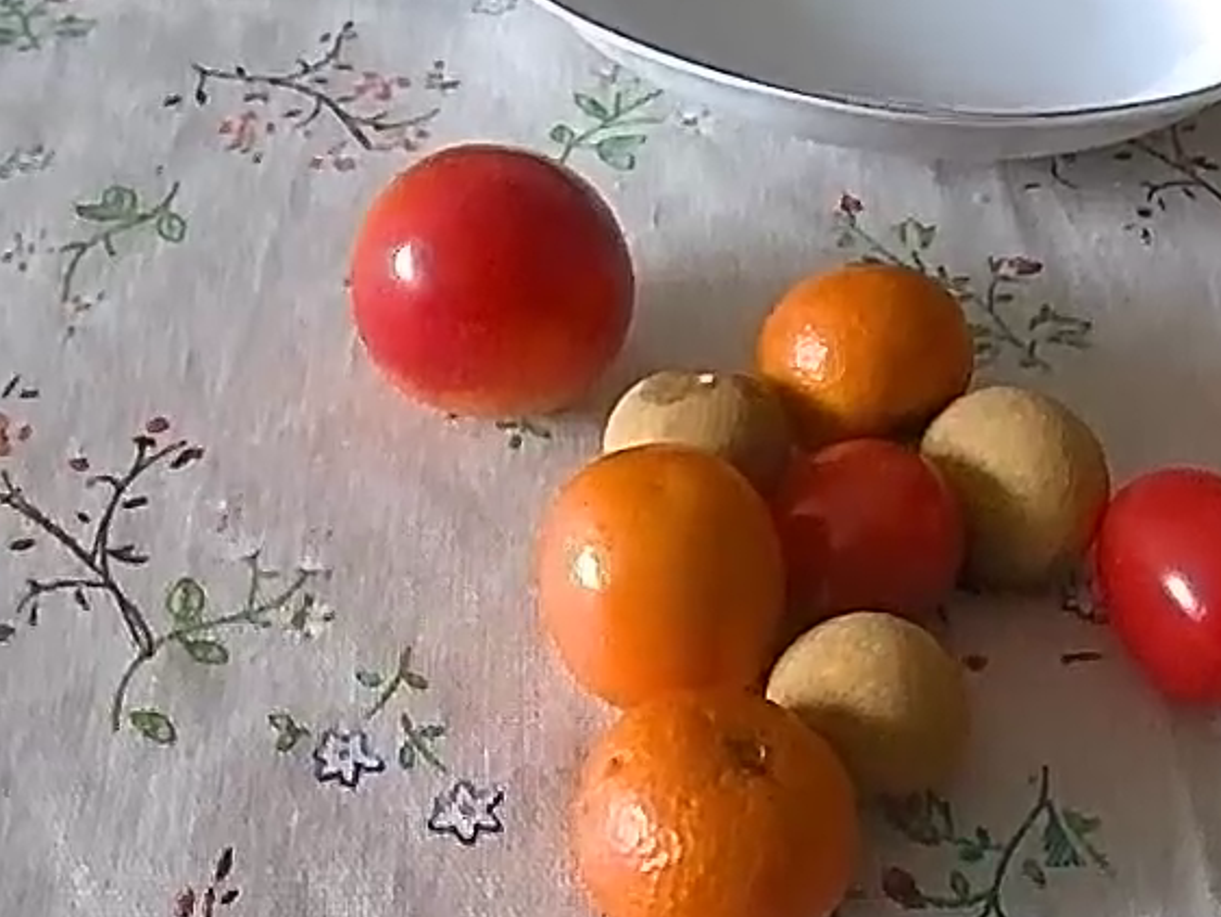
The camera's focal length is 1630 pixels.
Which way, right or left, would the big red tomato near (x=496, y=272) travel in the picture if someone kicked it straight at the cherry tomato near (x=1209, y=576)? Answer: right
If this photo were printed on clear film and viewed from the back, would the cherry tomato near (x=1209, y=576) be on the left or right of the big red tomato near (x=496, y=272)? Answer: left
